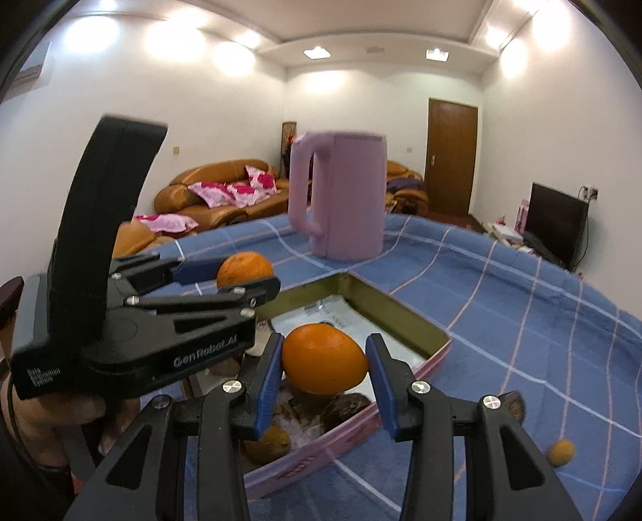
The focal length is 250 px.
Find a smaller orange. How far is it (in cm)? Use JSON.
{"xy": [244, 266], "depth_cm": 17.3}
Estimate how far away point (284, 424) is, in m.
0.16
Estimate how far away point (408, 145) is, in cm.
354.0
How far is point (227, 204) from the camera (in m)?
2.13
